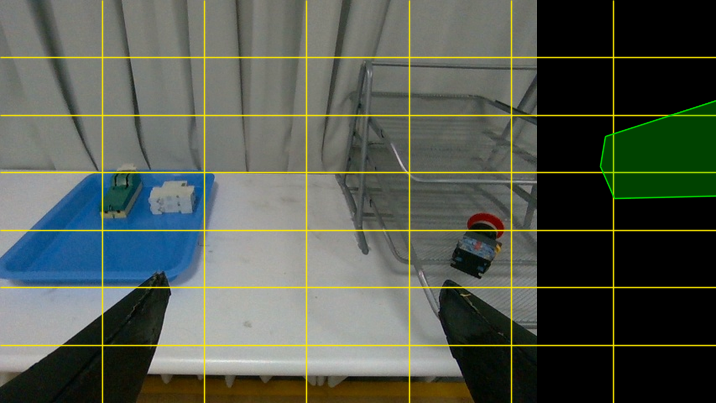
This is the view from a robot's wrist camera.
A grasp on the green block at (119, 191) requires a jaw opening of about 5.5cm.
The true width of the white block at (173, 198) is 8.1cm.
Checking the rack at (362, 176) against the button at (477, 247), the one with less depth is the button.
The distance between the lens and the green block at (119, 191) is 63.0cm.
